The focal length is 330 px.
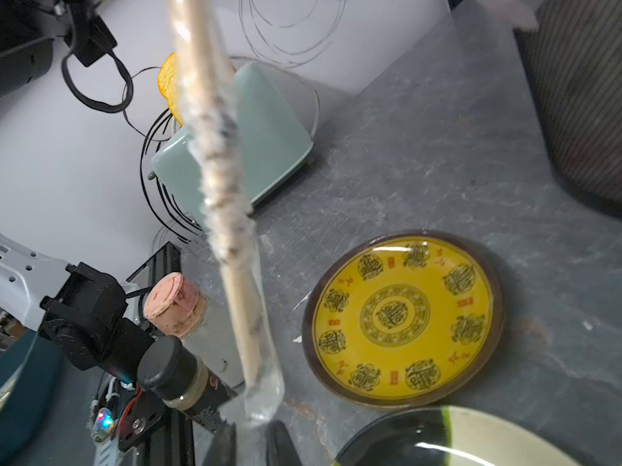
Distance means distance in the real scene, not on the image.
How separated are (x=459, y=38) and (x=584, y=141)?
0.399m

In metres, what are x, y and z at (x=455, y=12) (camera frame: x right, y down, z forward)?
(0.235, -0.346, 0.632)

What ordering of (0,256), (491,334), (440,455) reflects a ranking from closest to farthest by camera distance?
1. (440,455)
2. (491,334)
3. (0,256)

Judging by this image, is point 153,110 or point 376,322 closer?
point 376,322

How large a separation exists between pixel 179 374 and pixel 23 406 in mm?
423

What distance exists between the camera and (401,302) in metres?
0.282

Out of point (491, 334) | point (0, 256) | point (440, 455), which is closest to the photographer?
point (440, 455)

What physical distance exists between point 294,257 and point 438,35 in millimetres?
451

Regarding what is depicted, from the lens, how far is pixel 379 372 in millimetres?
250

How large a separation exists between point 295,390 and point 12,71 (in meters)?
0.293

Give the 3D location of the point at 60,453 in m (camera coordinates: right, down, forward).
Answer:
(-0.330, 0.274, 0.370)

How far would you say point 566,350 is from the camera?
0.705 ft

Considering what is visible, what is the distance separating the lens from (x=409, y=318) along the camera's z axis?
0.269m

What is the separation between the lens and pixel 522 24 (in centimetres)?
18.4

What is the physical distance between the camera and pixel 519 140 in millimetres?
348

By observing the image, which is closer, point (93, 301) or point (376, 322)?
point (376, 322)

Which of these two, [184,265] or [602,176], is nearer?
[602,176]

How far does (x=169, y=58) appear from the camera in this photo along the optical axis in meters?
0.463

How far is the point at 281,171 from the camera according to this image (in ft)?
1.649

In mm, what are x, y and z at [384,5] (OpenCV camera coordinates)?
(126, -389, 661)

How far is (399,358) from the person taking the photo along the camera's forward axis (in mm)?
251

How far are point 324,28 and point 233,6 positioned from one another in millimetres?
171

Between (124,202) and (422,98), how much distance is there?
1.773 ft
